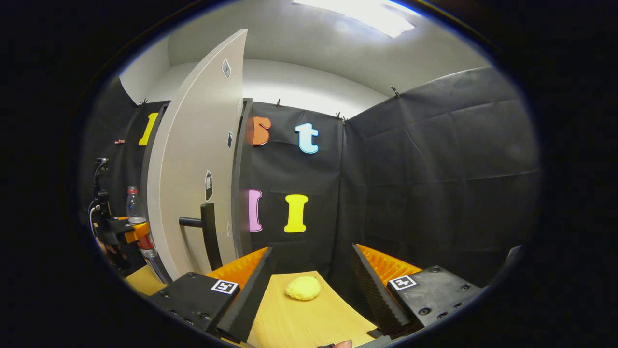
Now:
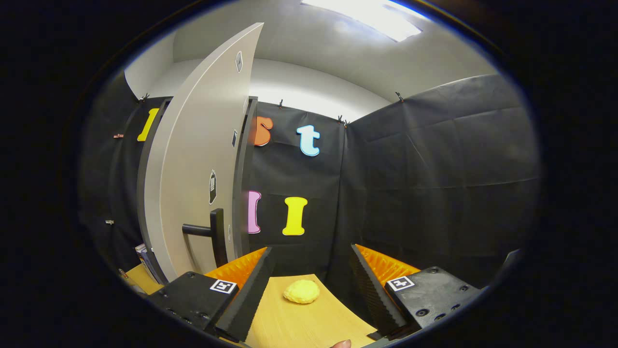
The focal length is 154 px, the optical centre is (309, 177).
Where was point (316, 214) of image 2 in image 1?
[317, 211]
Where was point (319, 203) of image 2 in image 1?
[320, 200]
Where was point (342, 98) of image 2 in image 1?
[340, 95]
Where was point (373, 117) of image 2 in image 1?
[371, 113]
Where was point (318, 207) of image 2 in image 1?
[319, 203]
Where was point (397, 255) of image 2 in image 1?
[398, 253]
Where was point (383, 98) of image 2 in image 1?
[382, 94]
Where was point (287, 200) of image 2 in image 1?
[287, 198]
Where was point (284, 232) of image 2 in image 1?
[285, 229]
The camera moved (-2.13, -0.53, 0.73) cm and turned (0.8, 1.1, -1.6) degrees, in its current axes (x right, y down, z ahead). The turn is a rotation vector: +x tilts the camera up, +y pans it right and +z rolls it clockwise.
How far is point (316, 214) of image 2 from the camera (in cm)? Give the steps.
Same point in image 1: (317, 211)
Lens distortion: too large to triangulate
Depth ≈ 104.6 cm
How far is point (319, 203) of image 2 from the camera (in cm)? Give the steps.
Same point in image 1: (320, 200)
Lens distortion: small
With the camera's turn undone = (320, 200) rotated by (-0.8, -1.1, 1.6) degrees = (316, 202)
Disparity in x = 316 − 319 = -3 px, too small to triangulate
Depth ≈ 106.2 cm
